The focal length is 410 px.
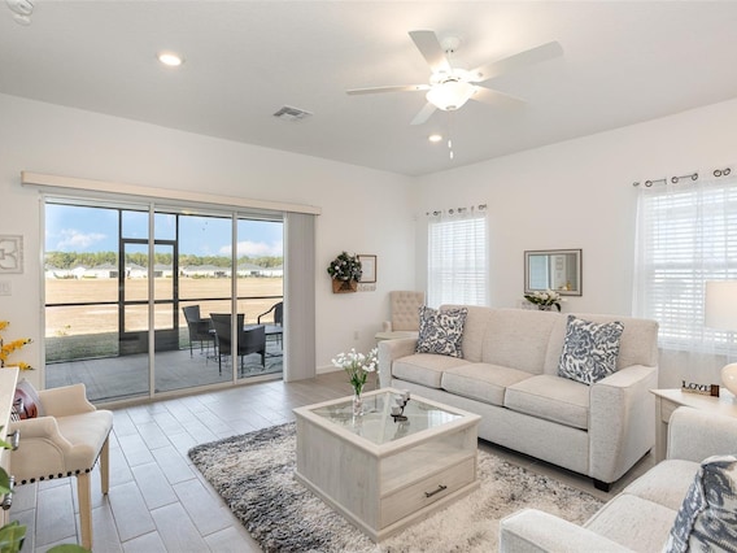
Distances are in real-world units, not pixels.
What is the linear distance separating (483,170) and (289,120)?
9.11 ft

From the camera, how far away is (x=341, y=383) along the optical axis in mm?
4931

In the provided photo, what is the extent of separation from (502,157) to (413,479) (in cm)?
434

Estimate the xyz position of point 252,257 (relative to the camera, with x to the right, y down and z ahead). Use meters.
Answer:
(-1.41, -0.23, 4.99)

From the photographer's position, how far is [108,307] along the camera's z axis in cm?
411

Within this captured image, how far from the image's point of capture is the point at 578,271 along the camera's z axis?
4616mm

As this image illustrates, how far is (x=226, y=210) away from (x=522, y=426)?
3.73 metres

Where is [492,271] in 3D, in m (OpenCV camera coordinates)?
(1.62, -0.06, 5.44)

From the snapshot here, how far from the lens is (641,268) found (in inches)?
162

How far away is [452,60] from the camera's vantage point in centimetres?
287

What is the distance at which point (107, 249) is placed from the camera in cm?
406

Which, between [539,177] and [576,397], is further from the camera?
[539,177]

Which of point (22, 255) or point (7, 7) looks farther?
point (22, 255)

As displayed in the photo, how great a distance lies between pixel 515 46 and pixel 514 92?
29.5 inches

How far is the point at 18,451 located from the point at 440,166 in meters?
5.33

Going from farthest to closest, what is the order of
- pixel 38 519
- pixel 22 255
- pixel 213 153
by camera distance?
1. pixel 213 153
2. pixel 22 255
3. pixel 38 519

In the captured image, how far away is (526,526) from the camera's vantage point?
120cm

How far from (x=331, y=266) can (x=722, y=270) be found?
4.00 m

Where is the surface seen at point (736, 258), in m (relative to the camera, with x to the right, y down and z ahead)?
(3.15, -0.15, 3.57)

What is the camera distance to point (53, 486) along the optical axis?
8.40ft

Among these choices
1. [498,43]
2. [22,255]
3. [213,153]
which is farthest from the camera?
[213,153]

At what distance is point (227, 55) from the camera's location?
2.82 metres
